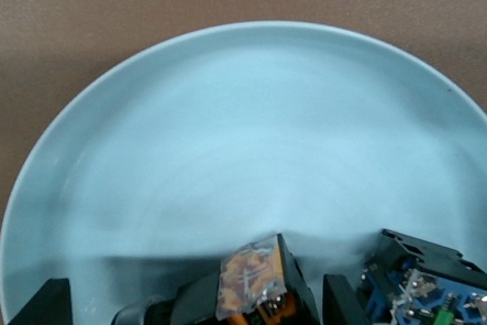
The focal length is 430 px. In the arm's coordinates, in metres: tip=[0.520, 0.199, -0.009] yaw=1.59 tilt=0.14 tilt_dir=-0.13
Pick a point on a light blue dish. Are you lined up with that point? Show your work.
Light blue dish: pixel (236, 134)
Going straight down, the gripper lands at: (199, 285)
Error right in the picture ≈ 0.015 m
Error up in the picture ≈ 0.059 m
Picture right, in the arm's axes = (cos(yaw), sin(yaw)) = (cos(1.59), sin(1.59)) = (-0.019, 1.000)
Picture up, in the arm's axes = (-sin(yaw), cos(yaw)) = (-1.000, -0.019)
Move = error right × picture right + error up × picture up = 0.015 × (-0.019, 1.000) + 0.059 × (-1.000, -0.019) = (-0.059, 0.014) m
Target = tip + move = (0.520, 0.199) + (-0.059, 0.014) = (0.461, 0.213) m
Distance to move = √((-0.059)² + 0.014²) = 0.061 m
Lined up (within 0.02 m)? 0.061 ≥ 0.02, so no
